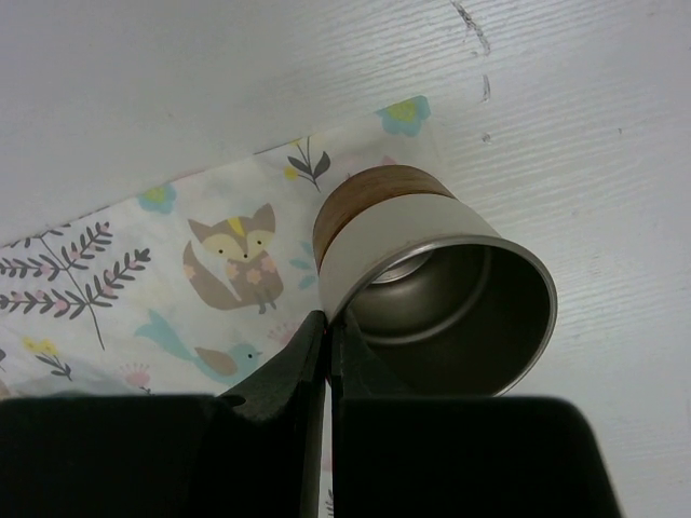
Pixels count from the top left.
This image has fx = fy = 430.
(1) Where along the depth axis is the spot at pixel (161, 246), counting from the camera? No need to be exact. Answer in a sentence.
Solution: The depth of the spot at pixel (161, 246) is 24 centimetres.
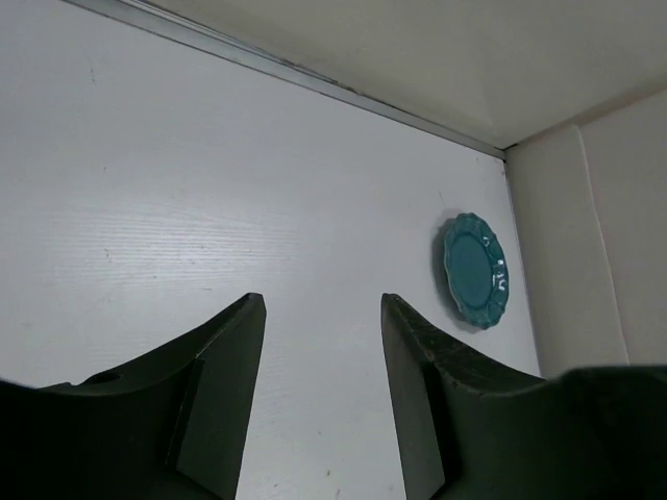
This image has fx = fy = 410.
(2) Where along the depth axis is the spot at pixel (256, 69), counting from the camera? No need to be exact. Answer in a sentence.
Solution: The depth of the spot at pixel (256, 69) is 51 centimetres.
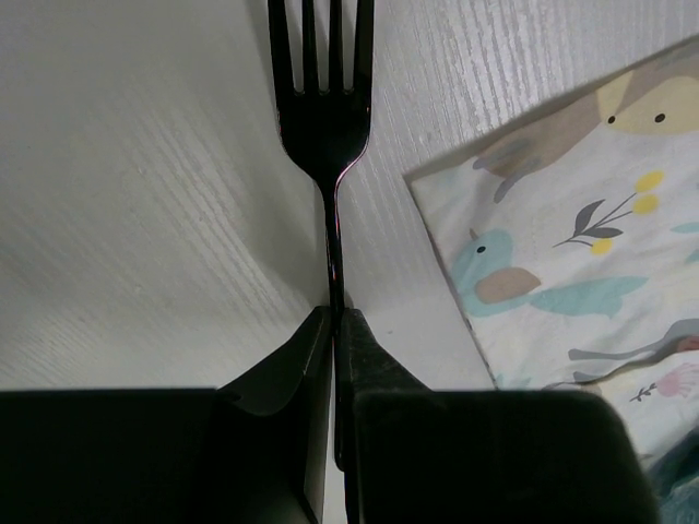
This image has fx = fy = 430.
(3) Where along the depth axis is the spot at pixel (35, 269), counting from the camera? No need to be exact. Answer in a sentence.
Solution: The depth of the spot at pixel (35, 269) is 13 centimetres.
